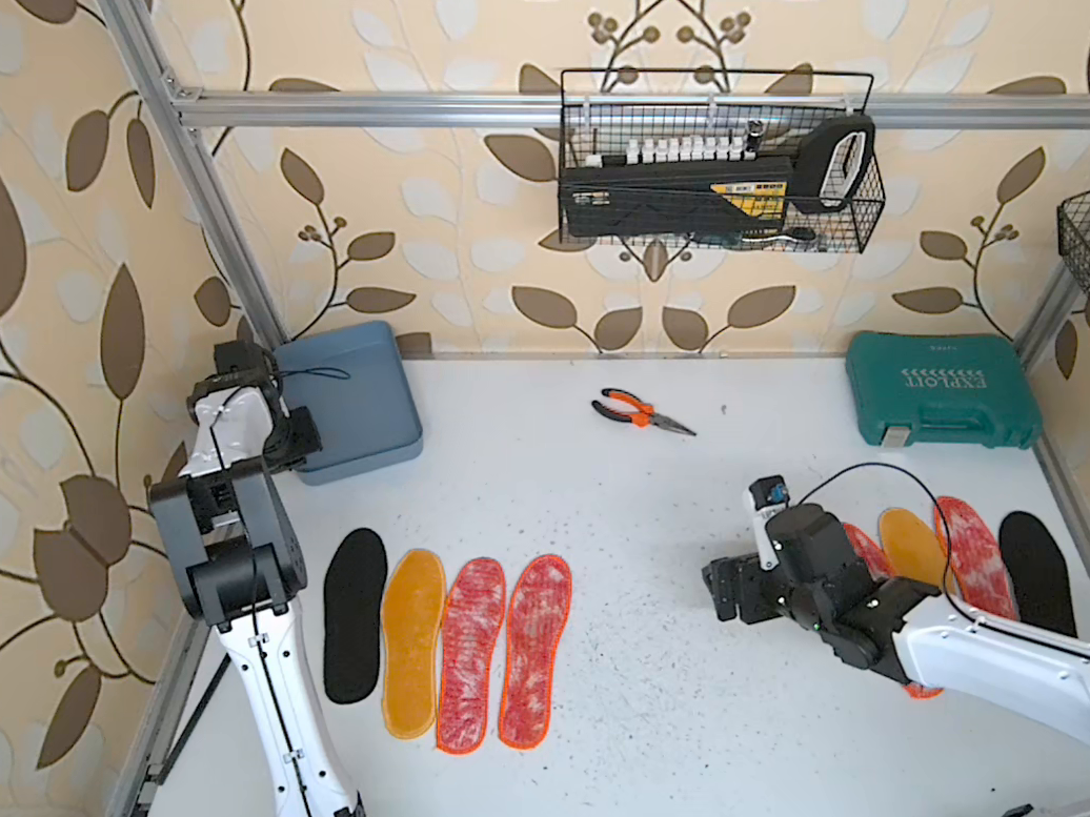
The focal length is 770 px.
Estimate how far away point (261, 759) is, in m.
0.655
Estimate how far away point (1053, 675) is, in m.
0.510
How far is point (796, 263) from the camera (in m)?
1.132
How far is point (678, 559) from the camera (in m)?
1.001
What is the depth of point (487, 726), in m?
0.867
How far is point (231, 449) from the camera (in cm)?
70.3
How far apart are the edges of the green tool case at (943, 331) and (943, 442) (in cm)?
17.8
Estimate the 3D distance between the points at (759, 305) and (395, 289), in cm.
55.7
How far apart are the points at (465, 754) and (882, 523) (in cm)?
60.0
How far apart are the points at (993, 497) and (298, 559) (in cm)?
90.2
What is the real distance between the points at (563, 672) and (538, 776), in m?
0.117
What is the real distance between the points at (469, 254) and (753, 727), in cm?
73.1
